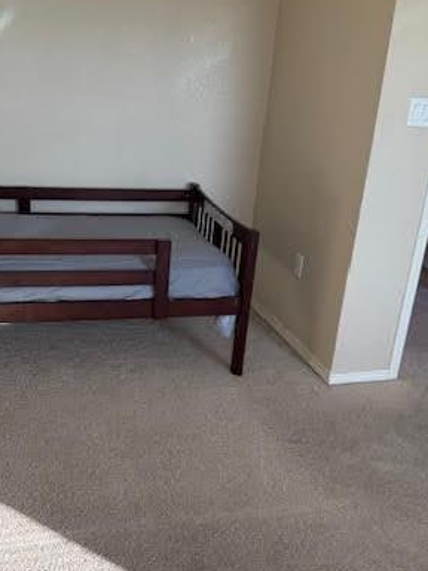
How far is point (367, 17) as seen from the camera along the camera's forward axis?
293cm

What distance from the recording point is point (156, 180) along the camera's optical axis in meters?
3.90

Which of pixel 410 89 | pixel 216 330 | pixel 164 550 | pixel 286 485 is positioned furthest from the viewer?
pixel 216 330

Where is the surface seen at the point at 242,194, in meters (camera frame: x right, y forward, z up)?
(0.16, 4.07, 0.53)

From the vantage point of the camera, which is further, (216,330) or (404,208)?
(216,330)

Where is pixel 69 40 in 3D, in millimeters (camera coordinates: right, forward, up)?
(-743, 3551, 1242)

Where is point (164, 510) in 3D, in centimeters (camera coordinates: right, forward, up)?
(-16, 214, -72)

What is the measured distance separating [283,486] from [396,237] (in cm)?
125

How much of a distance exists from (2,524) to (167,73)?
2577 mm

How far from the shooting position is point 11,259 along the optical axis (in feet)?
9.26

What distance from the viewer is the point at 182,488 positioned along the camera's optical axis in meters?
2.26

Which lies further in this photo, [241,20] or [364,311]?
[241,20]

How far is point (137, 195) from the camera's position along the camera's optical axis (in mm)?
3831

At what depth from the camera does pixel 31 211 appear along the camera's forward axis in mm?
3716

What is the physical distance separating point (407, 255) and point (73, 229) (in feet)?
5.11

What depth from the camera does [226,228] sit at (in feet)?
10.6

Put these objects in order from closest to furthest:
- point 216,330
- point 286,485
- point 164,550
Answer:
1. point 164,550
2. point 286,485
3. point 216,330

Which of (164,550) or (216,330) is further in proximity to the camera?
(216,330)

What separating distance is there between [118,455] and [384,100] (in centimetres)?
172

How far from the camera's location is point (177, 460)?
2.42 meters

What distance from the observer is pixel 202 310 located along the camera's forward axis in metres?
3.02

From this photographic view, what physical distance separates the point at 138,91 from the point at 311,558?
2.61 m

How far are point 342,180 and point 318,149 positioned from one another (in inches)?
11.8
